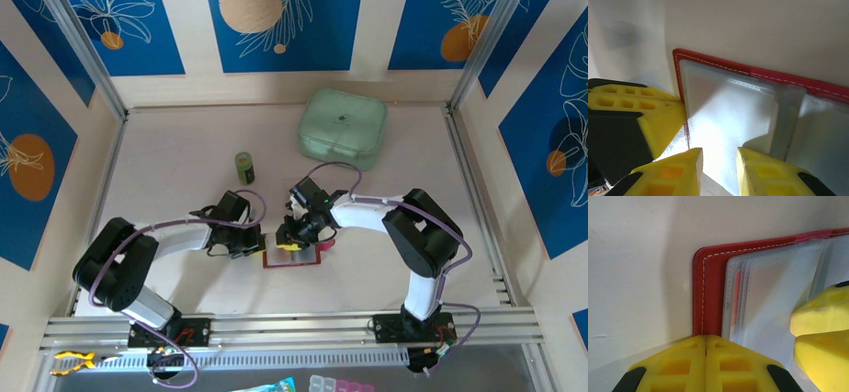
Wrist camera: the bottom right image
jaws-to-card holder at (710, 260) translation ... Right by 0.1 inches, then up by 1.7 inches, then forward by 0.1 inches.
